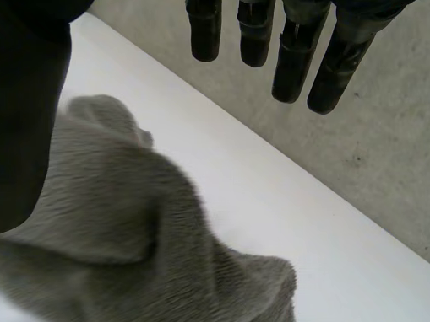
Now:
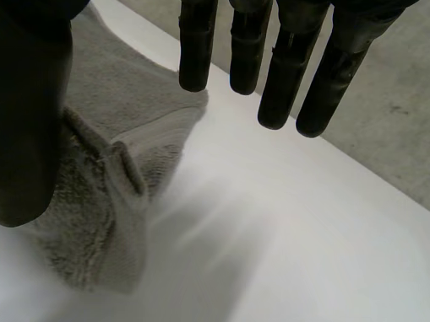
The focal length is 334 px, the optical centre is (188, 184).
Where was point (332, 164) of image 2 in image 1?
[408, 272]
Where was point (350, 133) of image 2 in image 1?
[424, 236]
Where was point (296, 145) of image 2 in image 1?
[371, 251]
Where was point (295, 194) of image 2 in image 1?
[379, 316]
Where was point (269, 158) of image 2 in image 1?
[349, 272]
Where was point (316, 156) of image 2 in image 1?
[391, 263]
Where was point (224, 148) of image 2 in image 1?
[307, 264]
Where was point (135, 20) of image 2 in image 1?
[208, 108]
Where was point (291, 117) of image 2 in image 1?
[361, 213]
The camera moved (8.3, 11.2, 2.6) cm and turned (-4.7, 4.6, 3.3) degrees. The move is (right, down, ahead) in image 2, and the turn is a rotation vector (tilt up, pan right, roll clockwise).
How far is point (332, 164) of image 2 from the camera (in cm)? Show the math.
In image 1: (408, 272)
Lens distortion: small
Without the rotation = (408, 272) rotated by (4.7, -4.6, -3.3) degrees = (372, 229)
Disparity in y = 229 − 164 = 65 px
Pixels from centre = 229 − 184 = 45 px
Depth = (focal length × move down − pixels from centre × move ahead) ÷ disparity = (334 × 11.2 − 45 × 2.6) ÷ 65 = (3740.8 − 117) ÷ 65 = 3623.8 ÷ 65 = 55.8 cm
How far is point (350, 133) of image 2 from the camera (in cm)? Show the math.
In image 1: (424, 236)
Lens distortion: small
Without the rotation = (424, 236) rotated by (4.7, -4.6, -3.3) degrees = (386, 194)
Disparity in y = 194 − 133 = 61 px
Pixels from centre = 194 − 184 = 10 px
Depth = (focal length × move down − pixels from centre × move ahead) ÷ disparity = (334 × 11.2 − 10 × 2.6) ÷ 61 = (3740.8 − 26) ÷ 61 = 3714.8 ÷ 61 = 60.9 cm
